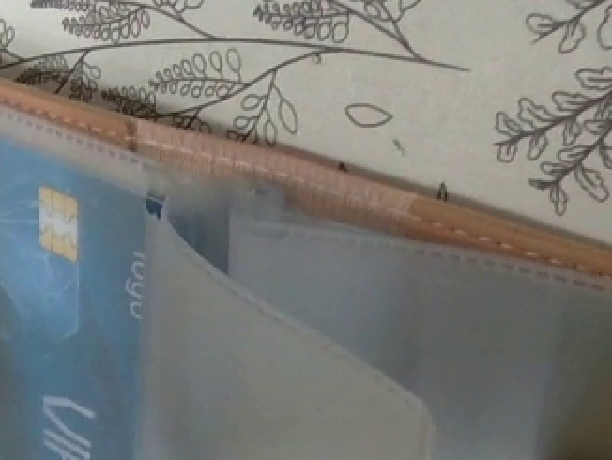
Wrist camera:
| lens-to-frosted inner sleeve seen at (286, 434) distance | 0.100 meters. |
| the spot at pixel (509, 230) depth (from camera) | 0.087 meters. |
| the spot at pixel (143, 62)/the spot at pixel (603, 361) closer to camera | The spot at pixel (603, 361). |
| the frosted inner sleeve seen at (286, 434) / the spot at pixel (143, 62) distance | 0.060 meters. |
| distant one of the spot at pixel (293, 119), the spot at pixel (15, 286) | The spot at pixel (15, 286). |
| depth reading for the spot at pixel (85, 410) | 0.128 meters. |
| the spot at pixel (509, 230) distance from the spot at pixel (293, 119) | 0.034 meters. |
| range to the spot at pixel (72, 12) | 0.120 meters. |
